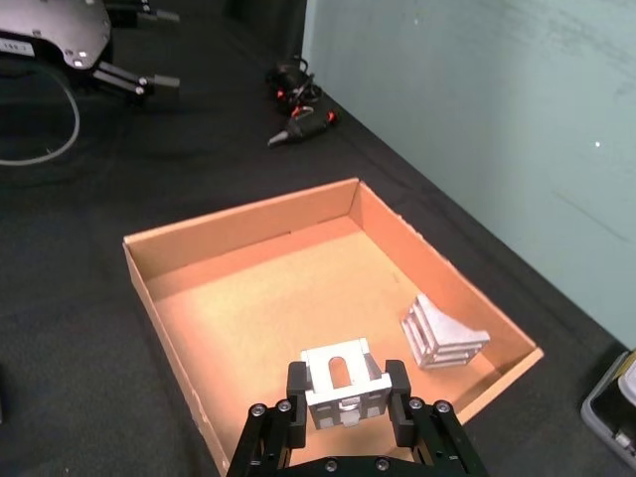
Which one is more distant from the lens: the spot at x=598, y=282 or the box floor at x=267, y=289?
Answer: It would be the spot at x=598, y=282.
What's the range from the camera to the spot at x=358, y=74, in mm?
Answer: 924 mm from the camera.
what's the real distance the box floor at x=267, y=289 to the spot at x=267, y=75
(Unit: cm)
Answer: Around 32.0 cm.
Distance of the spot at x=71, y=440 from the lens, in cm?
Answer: I'd say 19.8 cm.
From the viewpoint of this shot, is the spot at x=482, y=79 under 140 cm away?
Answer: Yes
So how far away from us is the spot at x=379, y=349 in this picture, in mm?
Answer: Its depth is about 275 mm.
